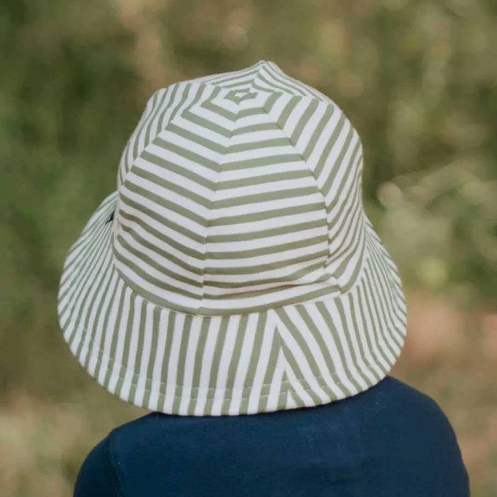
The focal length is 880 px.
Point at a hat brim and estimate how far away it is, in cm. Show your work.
Location: (232, 341)
Opposite edges: (60, 324), (401, 349)
Apparent size = √((401 - 60)² + (349 - 324)²) = 342 px
Real size ≈ 23.9 cm
Depth = focal length · real size / apparent size = 880 · 23.9 / 342 = 61.5 cm
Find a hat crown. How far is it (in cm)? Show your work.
Location: (241, 196)
Opposite edges: (113, 254), (358, 138)
Apparent size = √((358 - 113)² + (254 - 138)²) = 271 px
Real size ≈ 18.3 cm
Depth = focal length · real size / apparent size = 880 · 18.3 / 271 = 59.4 cm
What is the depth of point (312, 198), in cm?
58.6
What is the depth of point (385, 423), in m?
0.630
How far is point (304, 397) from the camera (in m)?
0.600
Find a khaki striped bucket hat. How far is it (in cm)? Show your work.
Location: (234, 257)
Opposite edges: (199, 413), (277, 66)
Apparent size = √((277 - 199)² + (413 - 66)²) = 356 px
Real size ≈ 24.4 cm
Depth = focal length · real size / apparent size = 880 · 24.4 / 356 = 60.3 cm
